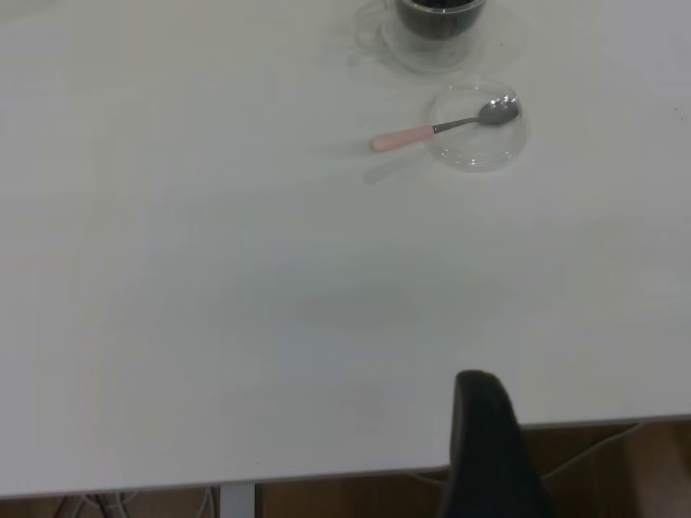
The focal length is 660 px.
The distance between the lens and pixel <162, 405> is 47.3 centimeters.
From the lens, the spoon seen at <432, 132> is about 56.3 centimeters away.
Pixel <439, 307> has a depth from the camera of 49.8 centimeters.
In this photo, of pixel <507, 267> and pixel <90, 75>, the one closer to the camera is pixel <507, 267>.
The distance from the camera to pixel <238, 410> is 46.9 centimeters.
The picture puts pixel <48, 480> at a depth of 45.3 centimeters.
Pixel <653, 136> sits 55.8 centimeters from the camera.
